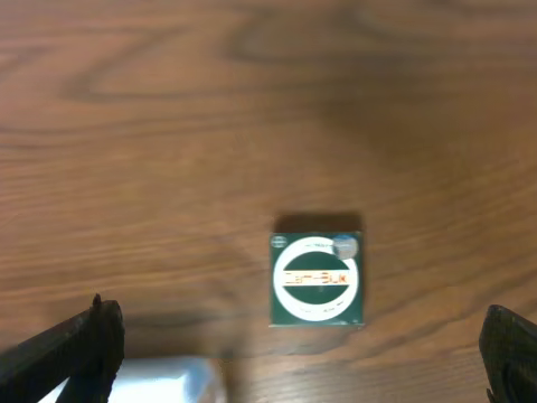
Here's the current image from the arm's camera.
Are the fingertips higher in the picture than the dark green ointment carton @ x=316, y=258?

No.

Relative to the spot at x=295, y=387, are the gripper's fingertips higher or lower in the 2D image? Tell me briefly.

The gripper's fingertips are higher in the 2D image.

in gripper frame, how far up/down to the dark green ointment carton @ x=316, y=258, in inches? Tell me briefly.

Move 2.6 in down.

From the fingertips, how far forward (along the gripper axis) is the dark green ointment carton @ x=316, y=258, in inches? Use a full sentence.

Ignoring sideways offset, the dark green ointment carton @ x=316, y=258 is ahead of the fingertips along the gripper's axis by 5.4 in.

